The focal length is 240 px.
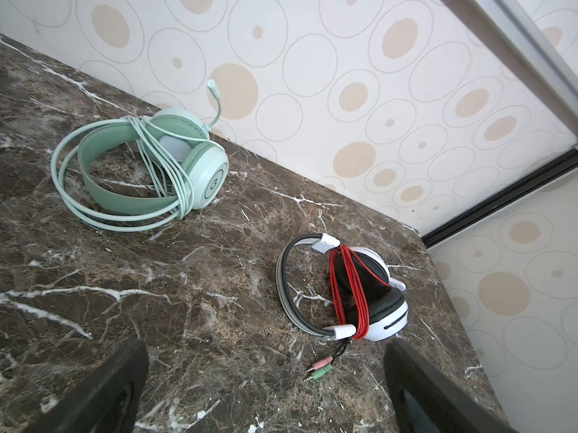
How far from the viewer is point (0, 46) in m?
0.349

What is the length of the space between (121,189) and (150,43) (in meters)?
0.260

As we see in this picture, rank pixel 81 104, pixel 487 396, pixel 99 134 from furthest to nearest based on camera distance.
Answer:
pixel 487 396, pixel 81 104, pixel 99 134

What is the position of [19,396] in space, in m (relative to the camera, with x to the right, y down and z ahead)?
(-0.235, 0.147, 0.187)

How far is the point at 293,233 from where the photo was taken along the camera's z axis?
1.652 ft

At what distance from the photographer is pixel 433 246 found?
0.880 metres

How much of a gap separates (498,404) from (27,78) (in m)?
1.076

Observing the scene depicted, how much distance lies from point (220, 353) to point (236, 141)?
422mm

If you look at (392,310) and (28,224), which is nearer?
(28,224)

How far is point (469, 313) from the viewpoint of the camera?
744 mm

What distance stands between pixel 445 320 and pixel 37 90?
3.099 feet

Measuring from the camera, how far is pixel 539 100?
558 mm

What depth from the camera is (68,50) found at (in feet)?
1.299

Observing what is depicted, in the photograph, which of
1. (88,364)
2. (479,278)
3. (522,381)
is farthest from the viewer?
(479,278)

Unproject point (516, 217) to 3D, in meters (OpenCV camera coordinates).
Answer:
(0.608, 0.001, 0.725)

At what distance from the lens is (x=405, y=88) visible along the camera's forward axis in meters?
0.519

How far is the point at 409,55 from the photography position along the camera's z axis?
47.3 cm

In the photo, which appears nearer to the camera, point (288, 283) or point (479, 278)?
point (288, 283)

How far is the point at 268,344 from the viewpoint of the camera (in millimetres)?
345

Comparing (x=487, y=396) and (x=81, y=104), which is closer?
(x=81, y=104)

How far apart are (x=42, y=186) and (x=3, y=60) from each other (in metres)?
0.244

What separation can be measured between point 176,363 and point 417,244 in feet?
2.455

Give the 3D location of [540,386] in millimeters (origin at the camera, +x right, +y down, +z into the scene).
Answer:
(551, 352, 598)
